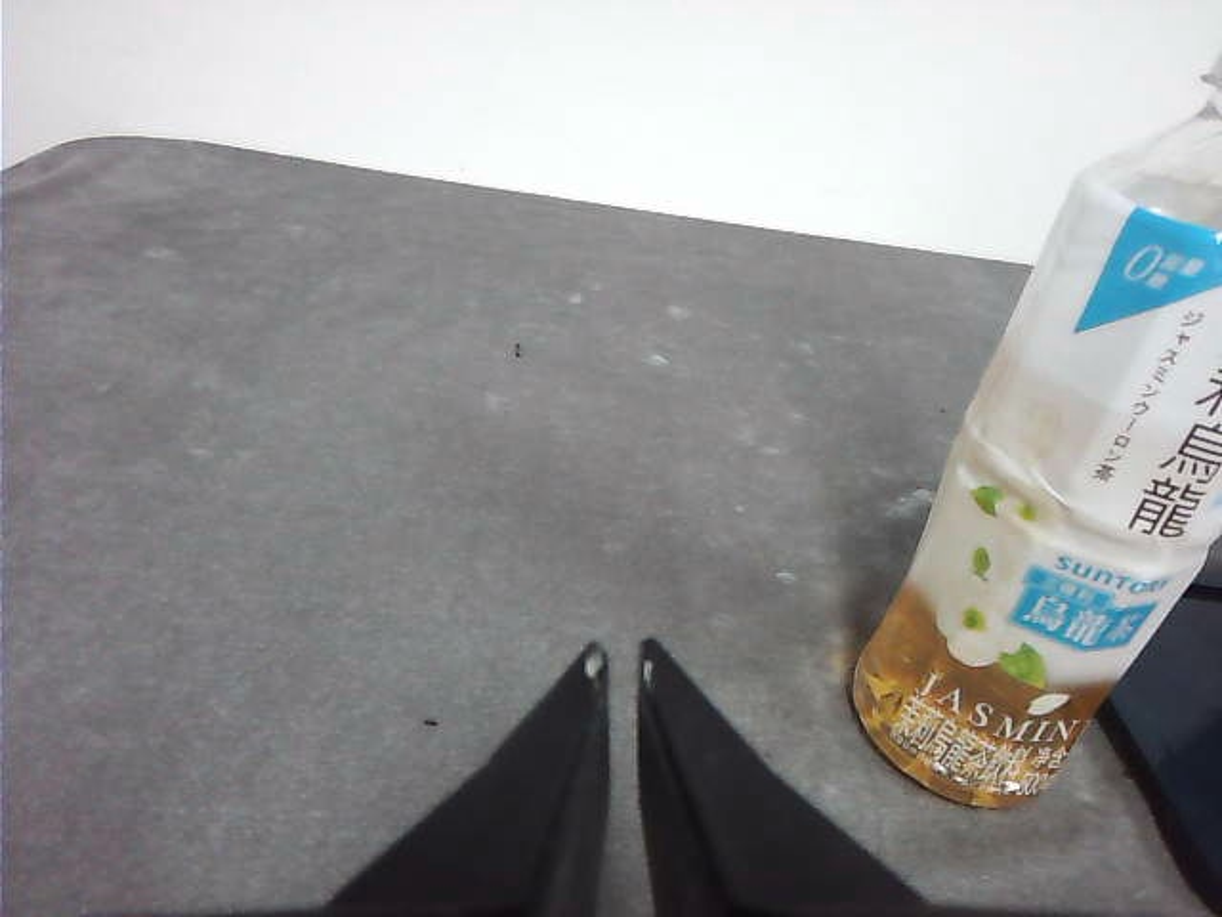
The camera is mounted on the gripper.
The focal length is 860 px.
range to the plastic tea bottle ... 19.3cm
